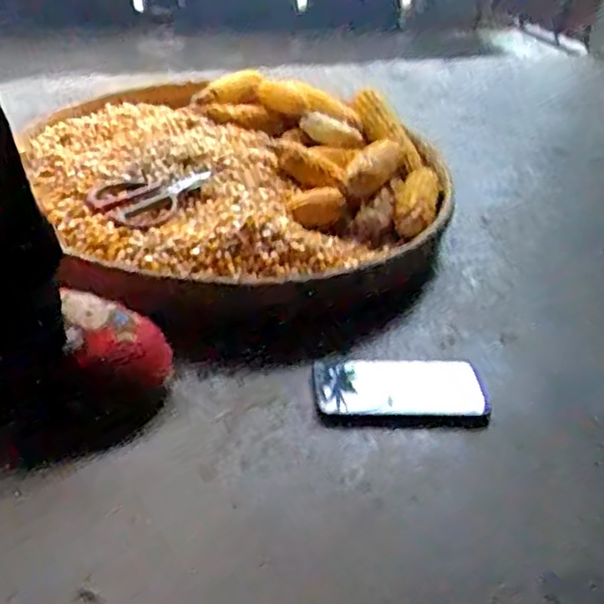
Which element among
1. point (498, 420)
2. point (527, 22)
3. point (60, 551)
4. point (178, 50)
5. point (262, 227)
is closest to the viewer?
point (60, 551)

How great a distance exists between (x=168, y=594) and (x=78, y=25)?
241.1cm

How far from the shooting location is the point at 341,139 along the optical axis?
948 mm

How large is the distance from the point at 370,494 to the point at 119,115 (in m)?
0.68

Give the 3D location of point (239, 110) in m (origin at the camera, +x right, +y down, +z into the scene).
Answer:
(-0.092, -0.279, 0.975)

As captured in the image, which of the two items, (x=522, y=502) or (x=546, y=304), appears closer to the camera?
(x=522, y=502)

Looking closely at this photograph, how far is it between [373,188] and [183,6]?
201.0 cm

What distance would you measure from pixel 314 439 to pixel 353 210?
36.0cm

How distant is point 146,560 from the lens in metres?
0.49

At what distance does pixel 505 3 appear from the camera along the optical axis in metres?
2.29

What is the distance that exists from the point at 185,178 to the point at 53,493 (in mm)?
451

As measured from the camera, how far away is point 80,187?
0.80 m

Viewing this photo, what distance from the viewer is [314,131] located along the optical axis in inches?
38.39

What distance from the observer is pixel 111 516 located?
1.674 feet

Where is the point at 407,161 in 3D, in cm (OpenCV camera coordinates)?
(14.4, -19.2, 91.4)

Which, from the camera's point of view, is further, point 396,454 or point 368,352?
point 368,352

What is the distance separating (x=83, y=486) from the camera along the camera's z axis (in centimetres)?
52.1

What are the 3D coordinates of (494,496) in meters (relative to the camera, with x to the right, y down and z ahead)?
(0.160, 0.162, 0.555)

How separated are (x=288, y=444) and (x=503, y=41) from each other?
6.615ft

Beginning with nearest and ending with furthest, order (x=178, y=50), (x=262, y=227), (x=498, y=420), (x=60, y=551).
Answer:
1. (x=60, y=551)
2. (x=498, y=420)
3. (x=262, y=227)
4. (x=178, y=50)

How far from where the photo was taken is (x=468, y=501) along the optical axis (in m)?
0.55

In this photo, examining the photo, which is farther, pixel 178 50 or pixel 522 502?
pixel 178 50

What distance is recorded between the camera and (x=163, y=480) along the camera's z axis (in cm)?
54.4
